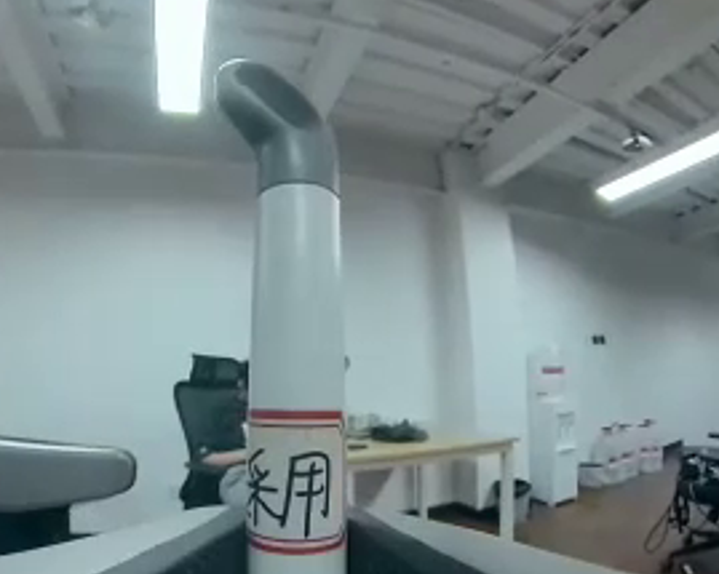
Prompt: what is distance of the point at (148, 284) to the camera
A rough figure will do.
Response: 2.5 meters.

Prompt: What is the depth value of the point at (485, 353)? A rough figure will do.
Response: 3.2 meters.

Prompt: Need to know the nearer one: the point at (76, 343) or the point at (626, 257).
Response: The point at (76, 343).

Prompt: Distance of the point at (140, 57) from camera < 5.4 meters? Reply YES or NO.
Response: YES.

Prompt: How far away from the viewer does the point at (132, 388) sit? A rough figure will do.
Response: 2.4 meters.

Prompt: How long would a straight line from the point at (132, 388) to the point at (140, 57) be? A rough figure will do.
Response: 2.2 meters.

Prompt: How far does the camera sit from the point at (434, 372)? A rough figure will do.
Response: 3.3 meters.

